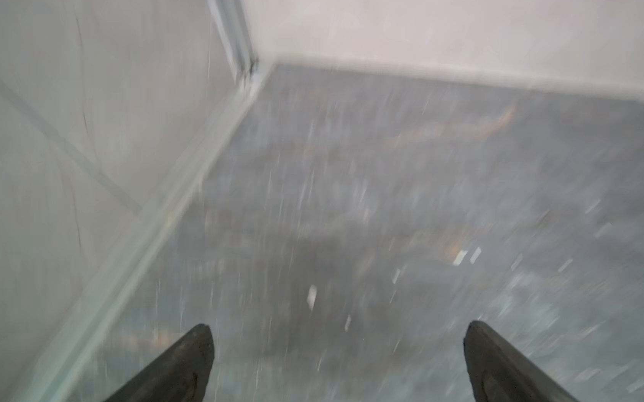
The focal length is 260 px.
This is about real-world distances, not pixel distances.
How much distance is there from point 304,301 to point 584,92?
17.68 inches

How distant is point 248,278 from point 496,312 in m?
0.202

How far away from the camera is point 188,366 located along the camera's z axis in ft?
0.266

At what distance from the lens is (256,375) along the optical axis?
7.38 inches

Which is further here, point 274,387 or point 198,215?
point 198,215

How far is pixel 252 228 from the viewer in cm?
25.3

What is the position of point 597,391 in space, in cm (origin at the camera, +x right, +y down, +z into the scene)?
(18.5, 12.0, 16.2)

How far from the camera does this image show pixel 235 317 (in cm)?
21.0

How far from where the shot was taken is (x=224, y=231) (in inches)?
10.02

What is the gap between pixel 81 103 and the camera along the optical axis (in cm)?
25.0

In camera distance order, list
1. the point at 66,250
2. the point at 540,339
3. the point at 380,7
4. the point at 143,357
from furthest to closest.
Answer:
1. the point at 380,7
2. the point at 66,250
3. the point at 143,357
4. the point at 540,339

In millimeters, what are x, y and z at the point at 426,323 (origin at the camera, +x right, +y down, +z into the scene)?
(81, 88, 194)

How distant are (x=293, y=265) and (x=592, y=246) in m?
0.267

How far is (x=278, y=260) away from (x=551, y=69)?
44.1 cm

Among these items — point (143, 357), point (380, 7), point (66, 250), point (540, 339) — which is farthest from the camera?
point (380, 7)

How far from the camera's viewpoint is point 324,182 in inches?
10.85

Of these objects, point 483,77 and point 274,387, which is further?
point 483,77

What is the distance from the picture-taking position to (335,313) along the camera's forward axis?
8.03 inches

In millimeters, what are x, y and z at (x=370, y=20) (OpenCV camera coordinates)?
(71, -243, 362)

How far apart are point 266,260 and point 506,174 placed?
261 millimetres

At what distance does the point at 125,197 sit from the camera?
307 millimetres

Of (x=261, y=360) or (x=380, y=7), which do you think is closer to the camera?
(x=261, y=360)

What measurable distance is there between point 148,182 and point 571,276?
0.449m
